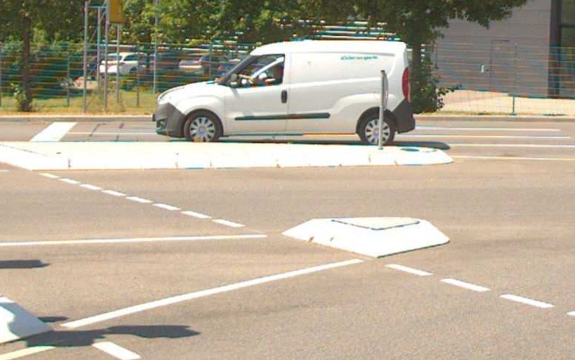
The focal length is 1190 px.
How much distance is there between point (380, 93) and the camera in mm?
21079

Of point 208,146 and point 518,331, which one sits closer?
point 518,331

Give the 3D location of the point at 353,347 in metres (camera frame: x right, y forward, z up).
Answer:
(0.40, 7.18, -0.96)

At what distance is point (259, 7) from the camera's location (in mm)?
39870

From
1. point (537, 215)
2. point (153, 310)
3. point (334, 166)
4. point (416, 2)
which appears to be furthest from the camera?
point (416, 2)

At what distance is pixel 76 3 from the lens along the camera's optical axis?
116 ft

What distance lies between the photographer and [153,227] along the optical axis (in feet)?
39.9

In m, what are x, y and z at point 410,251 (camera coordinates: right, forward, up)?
(1.10, 10.67, -0.61)

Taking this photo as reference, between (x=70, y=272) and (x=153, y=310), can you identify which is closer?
(x=153, y=310)

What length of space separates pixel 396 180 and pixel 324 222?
17.4 feet

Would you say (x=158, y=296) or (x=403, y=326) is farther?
(x=158, y=296)

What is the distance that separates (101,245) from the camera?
10958mm

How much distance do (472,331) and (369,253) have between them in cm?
298

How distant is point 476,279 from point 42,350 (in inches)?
145

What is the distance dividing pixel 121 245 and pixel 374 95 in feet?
34.8

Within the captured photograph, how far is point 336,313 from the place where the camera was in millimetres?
8120

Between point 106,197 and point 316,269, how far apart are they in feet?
17.7

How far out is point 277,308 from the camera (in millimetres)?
8339

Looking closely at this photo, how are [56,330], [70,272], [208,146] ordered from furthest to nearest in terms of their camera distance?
[208,146]
[70,272]
[56,330]

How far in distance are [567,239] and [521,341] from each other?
4.52m

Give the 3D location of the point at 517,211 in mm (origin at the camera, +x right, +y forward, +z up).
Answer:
(2641, 13533, -357)

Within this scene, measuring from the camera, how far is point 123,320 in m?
7.92

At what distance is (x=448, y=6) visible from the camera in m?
31.6
